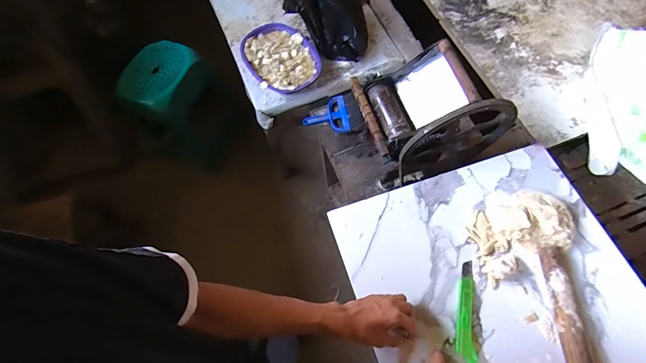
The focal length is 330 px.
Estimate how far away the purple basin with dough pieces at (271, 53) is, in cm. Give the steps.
Edge pixels: (256, 28), (304, 88)
True span ≈ 26.6 cm
Span in the image = sqrt((304 - 256)^2 + (88 - 28)^2) = 77 px
Distance from the camera = focal length * true span / span in the image = 330 * 26.6 / 77 = 114.0 cm
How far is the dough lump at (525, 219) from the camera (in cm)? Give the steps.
Edge pixels: (487, 219), (573, 219)
True span ≈ 16.5 cm
Span in the image = 573 - 487 = 86 px
Distance from the camera = focal length * true span / span in the image = 330 * 16.5 / 86 = 63.3 cm
